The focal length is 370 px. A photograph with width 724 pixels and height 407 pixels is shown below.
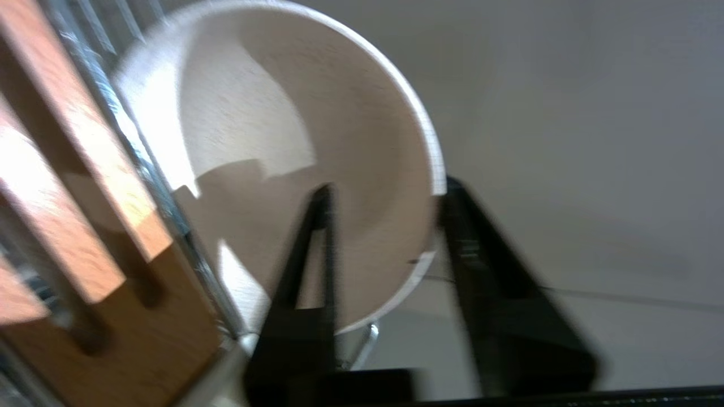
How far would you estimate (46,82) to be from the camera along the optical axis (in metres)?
0.087

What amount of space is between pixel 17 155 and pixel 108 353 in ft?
0.176

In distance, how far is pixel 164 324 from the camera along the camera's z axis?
0.109 metres

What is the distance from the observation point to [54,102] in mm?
88

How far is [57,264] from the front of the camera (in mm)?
90

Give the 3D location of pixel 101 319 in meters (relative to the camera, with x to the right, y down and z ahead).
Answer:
(-0.068, 0.029, 0.097)

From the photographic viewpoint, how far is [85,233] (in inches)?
3.73

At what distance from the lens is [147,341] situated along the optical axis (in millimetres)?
105

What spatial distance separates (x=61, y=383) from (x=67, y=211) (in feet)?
0.138

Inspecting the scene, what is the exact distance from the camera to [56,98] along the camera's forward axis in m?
0.088

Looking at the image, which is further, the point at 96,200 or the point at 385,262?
the point at 385,262

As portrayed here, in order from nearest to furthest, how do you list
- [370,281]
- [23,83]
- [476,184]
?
[23,83], [370,281], [476,184]

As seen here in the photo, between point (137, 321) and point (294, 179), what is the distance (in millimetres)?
78

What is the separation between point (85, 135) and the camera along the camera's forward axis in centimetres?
9.3

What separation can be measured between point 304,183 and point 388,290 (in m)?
0.057

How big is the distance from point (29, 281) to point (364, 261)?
9.9cm

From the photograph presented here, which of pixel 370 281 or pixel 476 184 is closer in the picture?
pixel 370 281

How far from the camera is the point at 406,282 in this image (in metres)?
0.133

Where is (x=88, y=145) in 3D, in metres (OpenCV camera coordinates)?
(-0.070, -0.017, 0.094)

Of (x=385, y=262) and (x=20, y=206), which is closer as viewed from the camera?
(x=20, y=206)

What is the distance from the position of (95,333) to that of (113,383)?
15 mm

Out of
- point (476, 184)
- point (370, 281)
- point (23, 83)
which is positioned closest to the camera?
point (23, 83)

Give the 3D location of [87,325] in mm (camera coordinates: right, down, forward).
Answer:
(-70, 30, 94)
